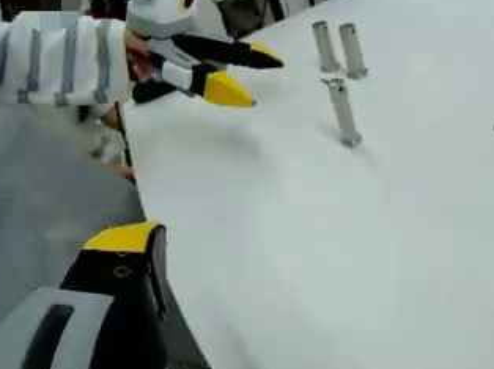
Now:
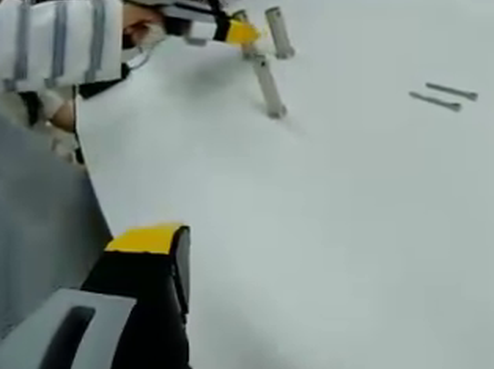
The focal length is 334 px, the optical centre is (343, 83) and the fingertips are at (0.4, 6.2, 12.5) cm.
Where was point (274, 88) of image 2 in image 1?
[349, 113]
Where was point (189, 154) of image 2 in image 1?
[253, 179]
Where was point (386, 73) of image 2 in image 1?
[463, 100]
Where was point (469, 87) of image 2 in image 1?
out of view
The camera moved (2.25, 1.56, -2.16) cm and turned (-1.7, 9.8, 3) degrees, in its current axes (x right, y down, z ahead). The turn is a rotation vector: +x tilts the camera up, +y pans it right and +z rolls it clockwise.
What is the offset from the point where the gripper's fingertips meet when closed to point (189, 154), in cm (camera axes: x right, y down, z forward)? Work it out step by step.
Match in image 1: (253, 179)
Lens distortion: significant, but it mostly cancels in the depth
Corrected for the turn = (253, 179) rotated by (1.7, -9.8, -3) degrees = (195, 180)
Shift in y = 180 - 154 = 26 px
Pixels from centre = 180 - 83 = 97 px
Depth = (focal length * move down - pixels from centre * move ahead) / shift = (334 * 1.56 - 97 * (-2.16)) / 26 = (521.04 - (-209.52)) / 26 = 730.56 / 26 = 28.1 cm
Right of the camera: about -14.3 cm
Down from the camera: about 6.6 cm
Offset = (right, down, depth) - fingertips = (-14.3, 6.6, 28.1) - (0.4, 6.2, 12.5) = (-14.7, 0.4, 15.6) cm
Between the fingers? no
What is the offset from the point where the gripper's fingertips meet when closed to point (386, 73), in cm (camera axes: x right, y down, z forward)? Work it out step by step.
Match in image 1: (463, 100)
Lens distortion: too large to triangulate
Depth: about 35.0 cm
Right of the camera = (x - centre x) * depth / focal length = (386 - 343) * 35.0 / 334 = 4.5 cm
Down from the camera = (y - centre y) * depth / focal length = (73 - 83) * 35.0 / 334 = -1.0 cm
Offset = (right, down, depth) - fingertips = (4.5, -1.0, 35.0) - (0.4, 6.2, 12.5) = (4.1, -7.2, 22.5) cm
Between the fingers? no
